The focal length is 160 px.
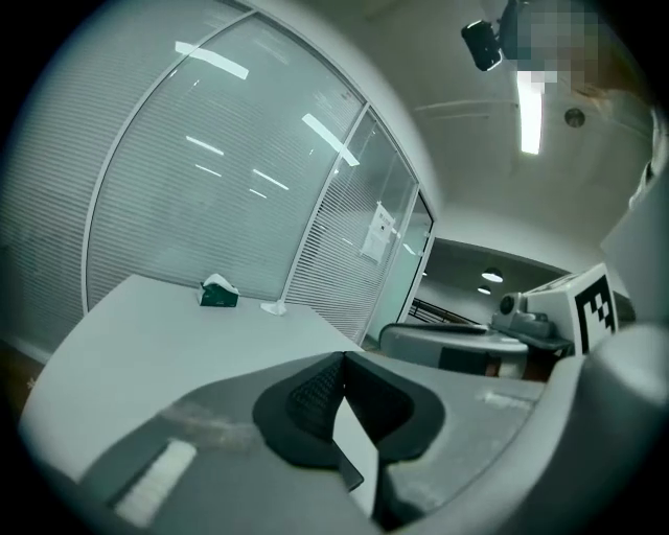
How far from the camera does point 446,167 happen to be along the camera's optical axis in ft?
6.130

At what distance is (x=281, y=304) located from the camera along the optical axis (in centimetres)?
72.2

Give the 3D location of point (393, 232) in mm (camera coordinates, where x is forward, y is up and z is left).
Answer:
(1452, 357, -564)

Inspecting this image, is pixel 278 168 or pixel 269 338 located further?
pixel 278 168

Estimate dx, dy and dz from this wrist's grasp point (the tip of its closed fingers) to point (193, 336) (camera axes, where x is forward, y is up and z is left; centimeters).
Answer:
(22.5, -13.7, 40.5)

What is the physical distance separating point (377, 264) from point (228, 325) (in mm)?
1241

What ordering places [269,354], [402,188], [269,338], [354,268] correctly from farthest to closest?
[402,188]
[354,268]
[269,338]
[269,354]

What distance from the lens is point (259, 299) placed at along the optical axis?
2.695 feet

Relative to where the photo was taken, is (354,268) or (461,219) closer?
(354,268)

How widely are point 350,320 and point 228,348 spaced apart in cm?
113.7

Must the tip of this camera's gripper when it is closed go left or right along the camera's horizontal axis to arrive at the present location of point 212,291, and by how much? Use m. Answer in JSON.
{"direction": "left", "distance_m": 0.482}

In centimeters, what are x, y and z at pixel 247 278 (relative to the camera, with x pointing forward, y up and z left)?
(75.1, -4.7, 45.3)

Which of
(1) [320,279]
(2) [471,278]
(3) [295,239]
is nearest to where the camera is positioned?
(3) [295,239]

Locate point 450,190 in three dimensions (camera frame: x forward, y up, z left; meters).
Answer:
(2.024, 1.249, -1.816)

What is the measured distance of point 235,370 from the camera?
0.308m

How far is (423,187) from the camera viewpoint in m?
1.562

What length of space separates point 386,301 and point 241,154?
5.874ft

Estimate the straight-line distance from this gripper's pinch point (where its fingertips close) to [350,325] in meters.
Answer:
1.387

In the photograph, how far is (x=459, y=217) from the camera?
6.078ft

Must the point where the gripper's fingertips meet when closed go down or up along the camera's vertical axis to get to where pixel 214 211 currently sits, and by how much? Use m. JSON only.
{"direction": "up", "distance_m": 0.309}

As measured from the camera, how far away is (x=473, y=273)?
341.1 cm

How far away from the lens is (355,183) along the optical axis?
3.328ft

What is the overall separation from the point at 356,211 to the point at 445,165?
2046 mm

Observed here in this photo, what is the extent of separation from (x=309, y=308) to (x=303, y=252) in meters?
0.351

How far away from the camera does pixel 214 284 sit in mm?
534

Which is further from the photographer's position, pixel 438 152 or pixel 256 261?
pixel 438 152

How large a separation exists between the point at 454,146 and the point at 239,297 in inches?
117.28
